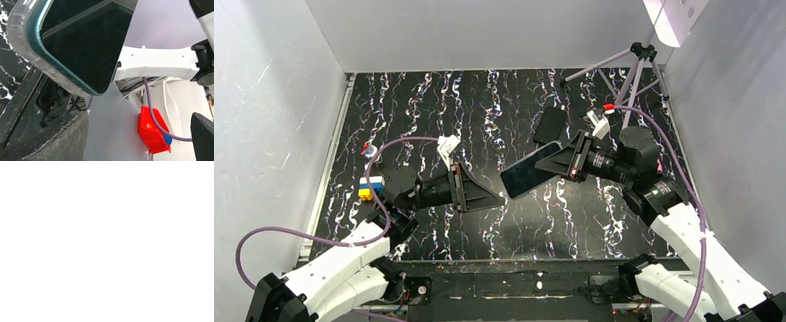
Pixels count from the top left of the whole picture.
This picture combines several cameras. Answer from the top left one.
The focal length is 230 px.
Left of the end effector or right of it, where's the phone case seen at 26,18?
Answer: Left, no doubt.
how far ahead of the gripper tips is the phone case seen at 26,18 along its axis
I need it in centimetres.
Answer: 0.8 centimetres in the pointing direction.
